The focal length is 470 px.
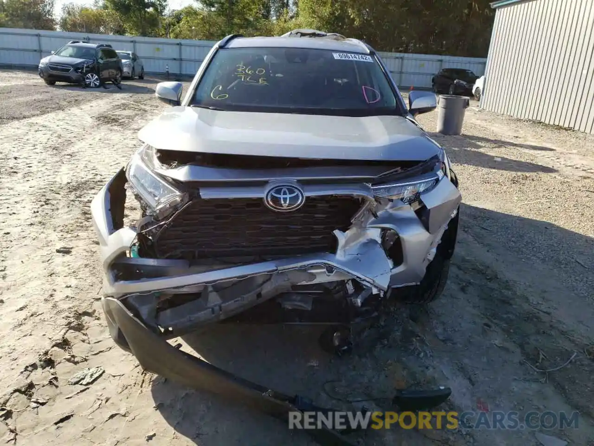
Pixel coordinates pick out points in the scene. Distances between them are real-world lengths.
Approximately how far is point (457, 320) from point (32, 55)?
29546mm

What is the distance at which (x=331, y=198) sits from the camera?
7.35 ft

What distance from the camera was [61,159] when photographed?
7.01 m

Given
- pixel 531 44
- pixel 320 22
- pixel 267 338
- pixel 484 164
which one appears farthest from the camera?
pixel 320 22

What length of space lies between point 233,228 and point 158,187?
420mm

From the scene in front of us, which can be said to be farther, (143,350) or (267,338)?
(267,338)

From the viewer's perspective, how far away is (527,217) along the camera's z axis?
554cm

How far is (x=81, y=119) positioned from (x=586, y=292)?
33.4 ft

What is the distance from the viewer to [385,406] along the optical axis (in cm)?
253

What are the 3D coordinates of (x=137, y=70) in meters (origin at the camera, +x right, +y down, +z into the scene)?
(-7.75, -7.37, 22.62)

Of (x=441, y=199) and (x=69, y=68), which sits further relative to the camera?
(x=69, y=68)

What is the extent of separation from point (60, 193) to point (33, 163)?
162 cm

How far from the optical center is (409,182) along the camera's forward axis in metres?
2.38

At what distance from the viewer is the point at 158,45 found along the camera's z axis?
27516 mm

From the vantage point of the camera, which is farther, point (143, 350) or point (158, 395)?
point (158, 395)

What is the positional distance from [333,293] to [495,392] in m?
1.16

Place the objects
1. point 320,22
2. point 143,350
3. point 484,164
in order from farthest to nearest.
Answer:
point 320,22
point 484,164
point 143,350

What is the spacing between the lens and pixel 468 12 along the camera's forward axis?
31.7 meters

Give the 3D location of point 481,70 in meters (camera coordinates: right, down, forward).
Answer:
(11.10, -9.20, 28.16)

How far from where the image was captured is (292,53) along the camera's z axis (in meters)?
3.93

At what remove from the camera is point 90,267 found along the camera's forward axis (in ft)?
12.5

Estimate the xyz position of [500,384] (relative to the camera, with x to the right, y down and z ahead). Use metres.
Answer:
(1.18, 0.94, 2.71)

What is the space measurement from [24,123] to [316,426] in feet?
31.8
